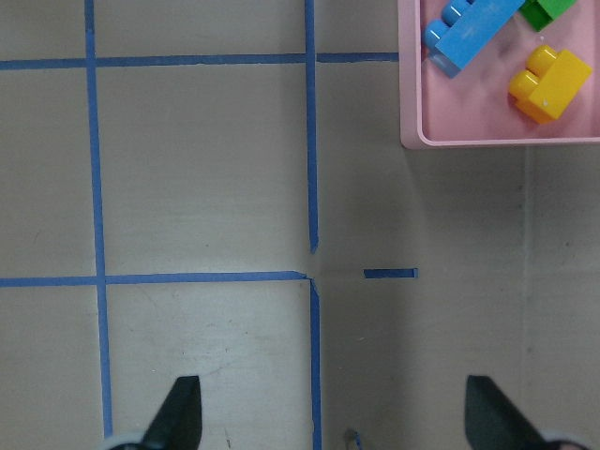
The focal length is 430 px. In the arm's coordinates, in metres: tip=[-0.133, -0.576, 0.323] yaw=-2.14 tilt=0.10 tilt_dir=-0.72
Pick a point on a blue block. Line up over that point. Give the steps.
Blue block: at (455, 39)
Where the gripper would land: (311, 273)
Offset right in the image ≈ 0.148 m
Offset up in the image ≈ 0.241 m
Image right, in the arm's axes = (cos(yaw), sin(yaw)) = (cos(-2.14), sin(-2.14)) = (-0.539, -0.842)
Image up, in the arm's axes = (-sin(yaw), cos(yaw)) = (0.842, -0.539)
Move = offset right * image right + offset up * image up = 0.148 * (-0.539, -0.842) + 0.241 * (0.842, -0.539) = (0.123, -0.255) m
Goal = tip + move = (-0.133, -0.576) + (0.123, -0.255) = (-0.010, -0.831) m
Distance to move = sqrt(0.123^2 + (-0.255)^2) = 0.283 m
Lined up before the move (within 0.02 m)? 0.283 >= 0.02, so no
